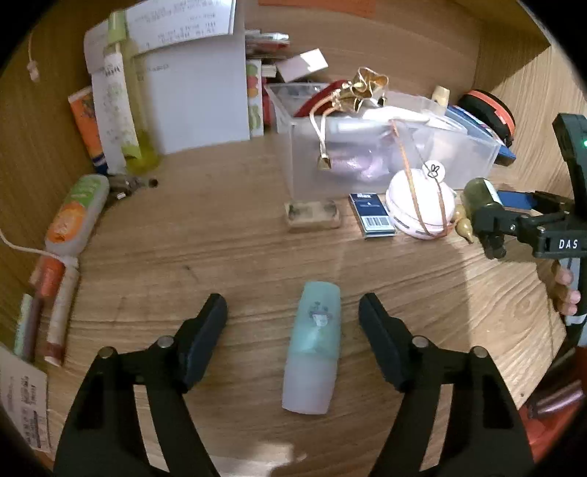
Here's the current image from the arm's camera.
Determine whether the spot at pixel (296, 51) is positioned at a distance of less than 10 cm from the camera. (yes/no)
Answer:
No.
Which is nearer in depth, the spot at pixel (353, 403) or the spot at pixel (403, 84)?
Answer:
spot at pixel (353, 403)
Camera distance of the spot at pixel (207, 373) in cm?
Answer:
9.7
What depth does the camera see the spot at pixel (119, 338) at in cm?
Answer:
10.1
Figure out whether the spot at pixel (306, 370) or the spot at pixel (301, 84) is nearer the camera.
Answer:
spot at pixel (306, 370)
